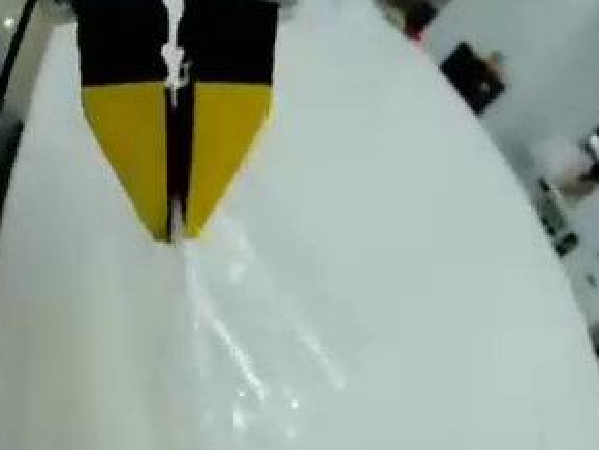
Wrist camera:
In this image, the depth of the white tabletop at 397,415 is roughly 284 mm.
In this image, the depth of the spot at pixel 275,440 is roughly 211 mm.
In this image, the depth of the spot at pixel 240,141 is roughly 116 mm.
In this image, the depth of the spot at pixel 449,316 is roughly 413 mm.
In this image, the depth of the spot at pixel 259,331 is roughly 247 mm.
In this image, the depth of the spot at pixel 321,256 is roughly 327 mm.
